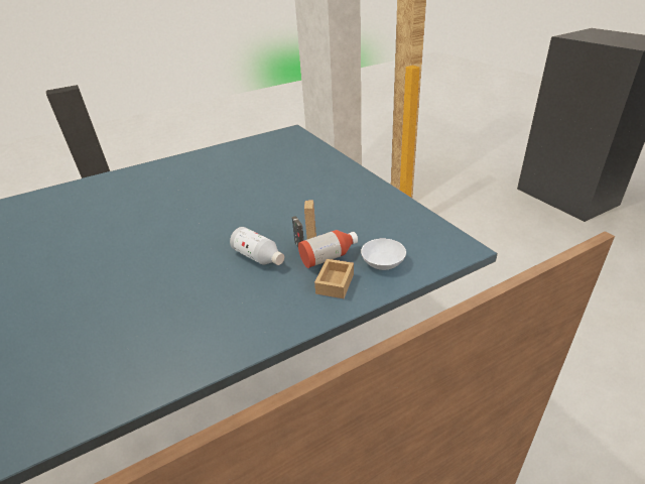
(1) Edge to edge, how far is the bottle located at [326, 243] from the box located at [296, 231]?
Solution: 2.2 cm.
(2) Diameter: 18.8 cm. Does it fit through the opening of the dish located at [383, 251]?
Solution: No.
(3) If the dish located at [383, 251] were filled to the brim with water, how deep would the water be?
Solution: 2.7 cm.
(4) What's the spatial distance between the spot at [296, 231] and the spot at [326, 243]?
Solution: 10.0 cm.
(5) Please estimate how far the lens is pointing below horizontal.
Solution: 35 deg.
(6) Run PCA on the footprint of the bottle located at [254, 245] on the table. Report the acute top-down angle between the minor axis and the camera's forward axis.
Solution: 41 deg.
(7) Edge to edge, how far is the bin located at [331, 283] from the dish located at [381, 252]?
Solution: 3.3 cm.
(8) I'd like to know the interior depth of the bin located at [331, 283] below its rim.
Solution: 2.6 cm.
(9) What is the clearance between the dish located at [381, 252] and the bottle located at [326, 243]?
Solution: 2.3 cm.
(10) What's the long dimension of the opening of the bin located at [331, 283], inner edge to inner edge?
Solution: 7.3 cm.
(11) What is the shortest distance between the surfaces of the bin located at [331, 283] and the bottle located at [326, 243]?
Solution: 1.0 cm.
